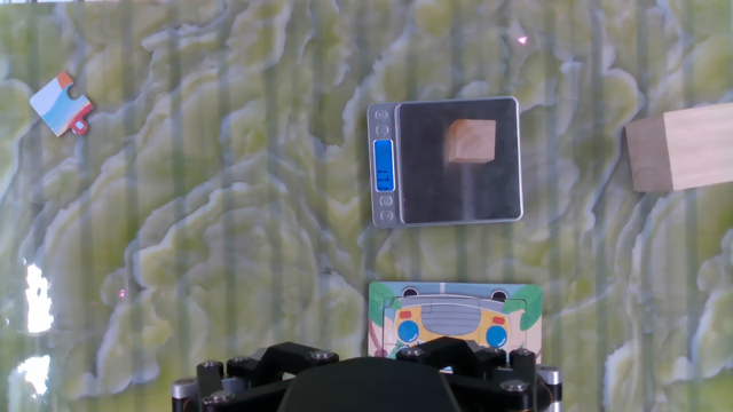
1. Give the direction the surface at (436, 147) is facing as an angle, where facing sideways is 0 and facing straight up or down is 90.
88°
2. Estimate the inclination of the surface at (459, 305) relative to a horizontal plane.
3°
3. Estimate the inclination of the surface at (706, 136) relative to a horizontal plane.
1°
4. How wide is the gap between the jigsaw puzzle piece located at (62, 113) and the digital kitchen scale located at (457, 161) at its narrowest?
0.233 m
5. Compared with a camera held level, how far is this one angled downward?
90°
